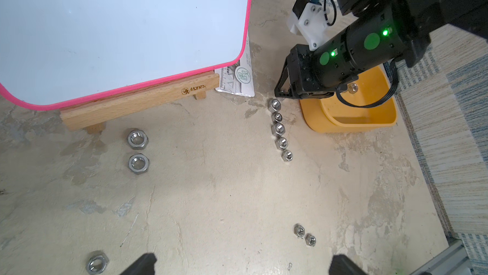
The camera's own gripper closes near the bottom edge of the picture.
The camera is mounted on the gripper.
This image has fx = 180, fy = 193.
* **the whiteboard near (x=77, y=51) L/R of the fingertips:** Left.
* **the wooden stand near (x=87, y=116) L/R of the fingertips:** Left.
* **Up/down to aim the gripper at the wooden stand near (x=87, y=116) (camera frame):** Up.
* **axial distance tip to the whiteboard:** 13 centimetres.
* **the wooden stand near (x=87, y=116) depth (from camera):** 20 centimetres.
